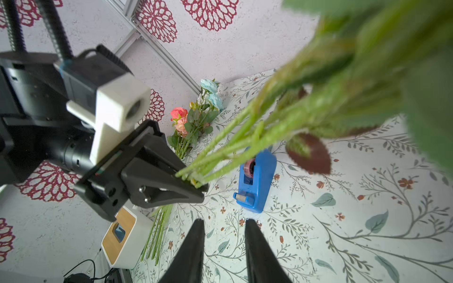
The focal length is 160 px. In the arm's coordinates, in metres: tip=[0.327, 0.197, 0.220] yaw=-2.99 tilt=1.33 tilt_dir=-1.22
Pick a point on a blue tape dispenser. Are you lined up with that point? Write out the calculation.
Blue tape dispenser: pixel (254, 178)
Where the gripper would land if lowered vertically: (324, 275)
Error right in the picture ≈ -0.056 m
Error up in the picture ≈ 0.132 m
Picture right, in the arm's axes = (cos(yaw), sin(yaw)) = (cos(-2.99), sin(-2.99)) = (-0.989, -0.151)
Picture up, in the arm's axes = (-sin(yaw), cos(yaw)) = (0.151, -0.989)
Move = error right · picture right + error up · picture up = -0.056 · (-0.989, -0.151) + 0.132 · (0.151, -0.989) = (0.075, -0.122) m
Target = tip + move = (0.327, 0.197) + (0.075, -0.122) = (0.402, 0.075) m
Distance to move = √(0.075² + (-0.122)²) = 0.143 m
Lined up (within 0.02 m)? 0.143 ≥ 0.02, so no
